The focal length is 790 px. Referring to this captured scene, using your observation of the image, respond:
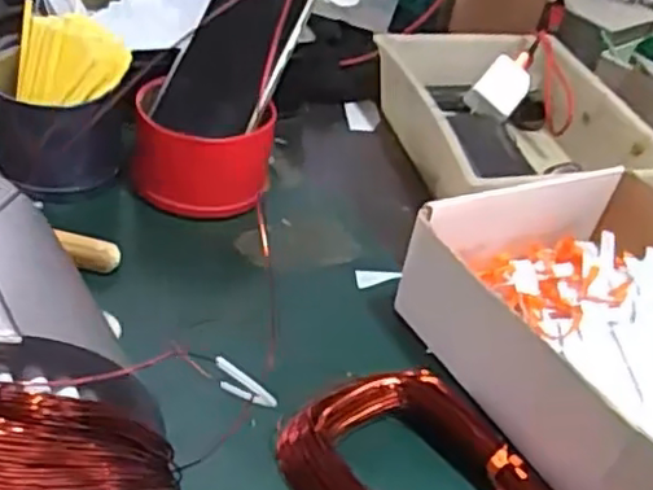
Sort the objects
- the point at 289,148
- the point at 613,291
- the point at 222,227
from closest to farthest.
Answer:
1. the point at 613,291
2. the point at 222,227
3. the point at 289,148

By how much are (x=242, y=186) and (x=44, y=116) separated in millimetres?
147

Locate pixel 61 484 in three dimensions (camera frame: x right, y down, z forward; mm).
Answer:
(-68, 61, 191)

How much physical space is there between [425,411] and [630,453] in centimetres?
11.2

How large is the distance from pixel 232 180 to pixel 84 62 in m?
0.134

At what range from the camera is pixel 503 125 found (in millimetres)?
757

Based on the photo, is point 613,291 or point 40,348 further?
point 613,291

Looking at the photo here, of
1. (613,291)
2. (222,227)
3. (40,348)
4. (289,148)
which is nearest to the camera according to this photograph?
(40,348)

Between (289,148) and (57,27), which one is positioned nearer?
(57,27)

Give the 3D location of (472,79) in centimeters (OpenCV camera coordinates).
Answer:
(12.8, -14.6, 77.2)

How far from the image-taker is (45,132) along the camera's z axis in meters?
0.565

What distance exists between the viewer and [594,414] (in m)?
0.399

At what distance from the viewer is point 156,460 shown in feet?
0.720

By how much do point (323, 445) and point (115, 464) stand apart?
23.3 cm

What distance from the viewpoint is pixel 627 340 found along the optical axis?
49.0cm

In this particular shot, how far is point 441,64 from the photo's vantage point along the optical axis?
2.530ft

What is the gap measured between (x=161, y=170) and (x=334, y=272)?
0.146 meters

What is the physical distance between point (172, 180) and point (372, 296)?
166 millimetres

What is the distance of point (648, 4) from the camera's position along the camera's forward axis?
0.902 metres

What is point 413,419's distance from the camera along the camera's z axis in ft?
1.493

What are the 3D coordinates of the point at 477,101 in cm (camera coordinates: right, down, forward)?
(13.3, -12.6, 77.0)

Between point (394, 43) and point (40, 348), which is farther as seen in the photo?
point (394, 43)

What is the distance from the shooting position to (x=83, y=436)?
19.9cm
